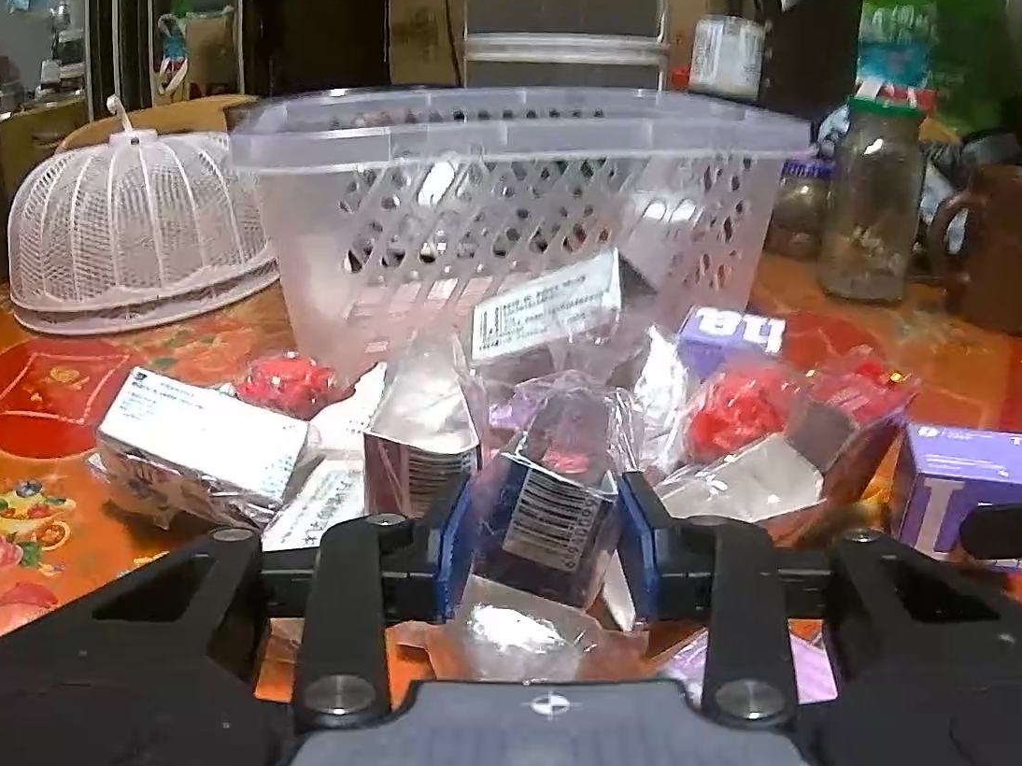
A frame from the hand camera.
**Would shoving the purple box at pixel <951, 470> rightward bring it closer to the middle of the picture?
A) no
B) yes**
A) no

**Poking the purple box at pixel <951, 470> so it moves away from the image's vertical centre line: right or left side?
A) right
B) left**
B) left

